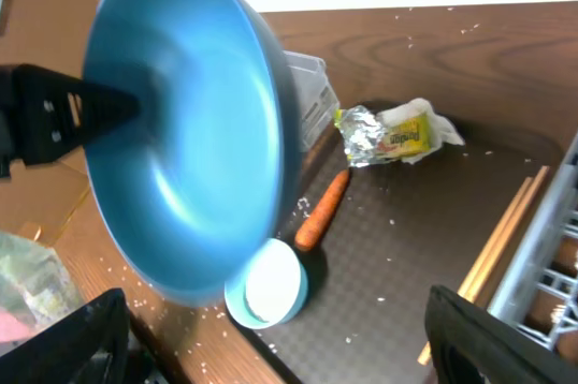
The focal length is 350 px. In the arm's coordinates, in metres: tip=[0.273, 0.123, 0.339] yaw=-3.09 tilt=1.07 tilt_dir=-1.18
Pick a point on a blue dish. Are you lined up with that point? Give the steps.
Blue dish: pixel (194, 165)
Going straight down, the gripper lands at: (462, 379)
Gap right in the picture: about -0.111 m
Gap up in the picture: about 0.127 m
Picture right, in the arm's axes = (cos(yaw), sin(yaw)) = (cos(-3.09), sin(-3.09)) = (-0.999, -0.052)
Picture up, in the arm's axes = (-sin(yaw), cos(yaw)) = (0.052, -0.999)
Move = gap right * picture right + gap up * picture up = -0.111 * (-0.999, -0.052) + 0.127 * (0.052, -0.999) = (0.117, -0.121) m
New position = tip + move = (0.273, 0.123) + (0.117, -0.121) = (0.390, 0.002) m
Distance to move = sqrt(0.117^2 + (-0.121)^2) = 0.168 m
Lined up (within 0.02 m)? 0.168 >= 0.02, so no
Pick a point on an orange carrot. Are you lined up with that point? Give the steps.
Orange carrot: pixel (309, 233)
Going straight down, the gripper lands at: (462, 379)
Gap right in the picture: about -0.149 m
Gap up in the picture: about 0.182 m
Picture right, in the arm's axes = (cos(yaw), sin(yaw)) = (cos(-3.09), sin(-3.09)) = (-0.999, -0.052)
Picture up, in the arm's axes = (-sin(yaw), cos(yaw)) = (0.052, -0.999)
Move = gap right * picture right + gap up * picture up = -0.149 * (-0.999, -0.052) + 0.182 * (0.052, -0.999) = (0.158, -0.174) m
New position = tip + move = (0.273, 0.123) + (0.158, -0.174) = (0.431, -0.051) m
Distance to move = sqrt(0.158^2 + (-0.174)^2) = 0.235 m
Lined up (within 0.02 m)? 0.235 >= 0.02, so no
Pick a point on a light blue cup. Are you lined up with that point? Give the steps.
Light blue cup: pixel (276, 254)
Going straight down, the gripper lands at: (462, 379)
Gap right in the picture: about -0.202 m
Gap up in the picture: about 0.161 m
Picture right, in the arm's axes = (cos(yaw), sin(yaw)) = (cos(-3.09), sin(-3.09)) = (-0.999, -0.052)
Picture up, in the arm's axes = (-sin(yaw), cos(yaw)) = (0.052, -0.999)
Move = gap right * picture right + gap up * picture up = -0.202 * (-0.999, -0.052) + 0.161 * (0.052, -0.999) = (0.210, -0.150) m
New position = tip + move = (0.273, 0.123) + (0.210, -0.150) = (0.483, -0.027) m
Distance to move = sqrt(0.210^2 + (-0.150)^2) = 0.258 m
Lined up (within 0.02 m)? 0.258 >= 0.02, so no
